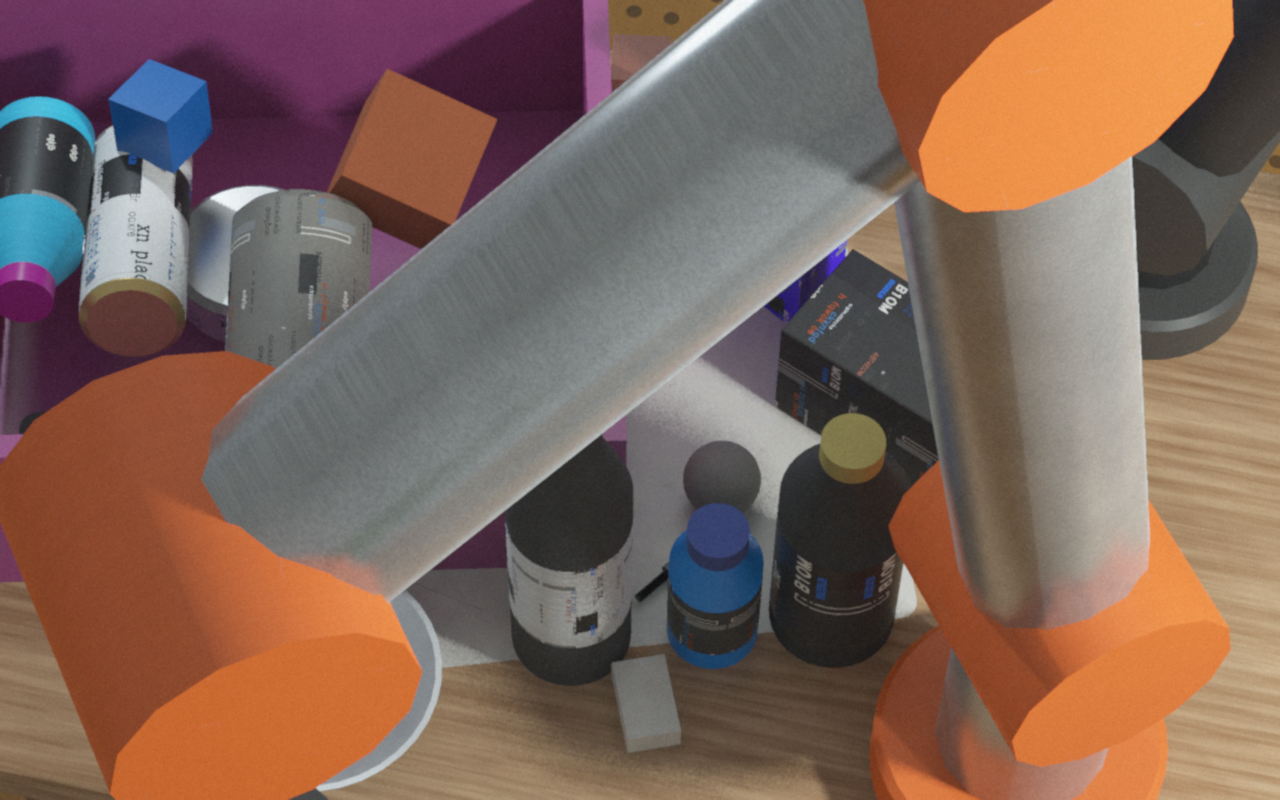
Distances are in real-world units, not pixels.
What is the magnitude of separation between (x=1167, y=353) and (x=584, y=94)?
33.9 centimetres

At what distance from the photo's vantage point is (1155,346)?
166.9 cm

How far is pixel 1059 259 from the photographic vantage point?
107.6 centimetres

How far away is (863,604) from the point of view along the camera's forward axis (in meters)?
1.533

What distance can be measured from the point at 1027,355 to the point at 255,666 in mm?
308

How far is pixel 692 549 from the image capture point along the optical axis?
1.511m

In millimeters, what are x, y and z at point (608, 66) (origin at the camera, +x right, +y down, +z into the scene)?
(-16, -171, 1634)

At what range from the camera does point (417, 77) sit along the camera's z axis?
1735 mm

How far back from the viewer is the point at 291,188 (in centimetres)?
173.5

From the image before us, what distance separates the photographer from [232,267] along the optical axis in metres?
1.607

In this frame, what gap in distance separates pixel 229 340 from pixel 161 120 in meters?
0.122

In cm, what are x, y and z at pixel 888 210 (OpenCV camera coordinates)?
(13.5, -10.3, 173.5)

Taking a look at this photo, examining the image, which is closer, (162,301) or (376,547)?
(376,547)

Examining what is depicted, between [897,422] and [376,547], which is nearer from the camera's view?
[376,547]

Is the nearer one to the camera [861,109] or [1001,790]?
[861,109]

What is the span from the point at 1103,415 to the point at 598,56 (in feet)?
1.703

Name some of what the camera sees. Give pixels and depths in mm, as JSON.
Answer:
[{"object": "cube", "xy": [161, 115], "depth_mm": 1622}, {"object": "bottle", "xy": [41, 202], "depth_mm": 1600}]

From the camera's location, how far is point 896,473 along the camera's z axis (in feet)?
4.904
